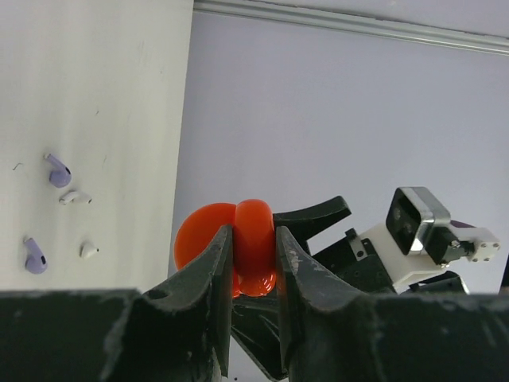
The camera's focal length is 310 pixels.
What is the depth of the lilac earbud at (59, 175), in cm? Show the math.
Actual size: about 2.8 cm
Edges: (55, 157), (62, 187)
Apparent size = sqrt((62 - 55)^2 + (187 - 157)^2) = 31 px
Depth = focal length * actual size / apparent size = 310 * 2.8 / 31 = 28.0 cm
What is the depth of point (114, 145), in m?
0.384
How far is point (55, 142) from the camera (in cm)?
26.6
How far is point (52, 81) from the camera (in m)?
0.253
